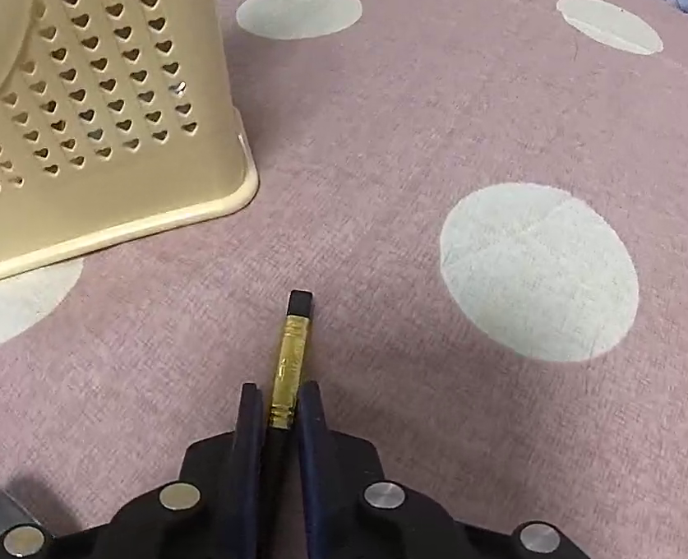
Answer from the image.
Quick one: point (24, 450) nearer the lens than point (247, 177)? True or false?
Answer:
True
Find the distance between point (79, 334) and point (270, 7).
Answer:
20.8 cm
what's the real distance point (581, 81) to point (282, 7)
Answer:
16.4 cm
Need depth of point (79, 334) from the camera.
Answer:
14.2 cm
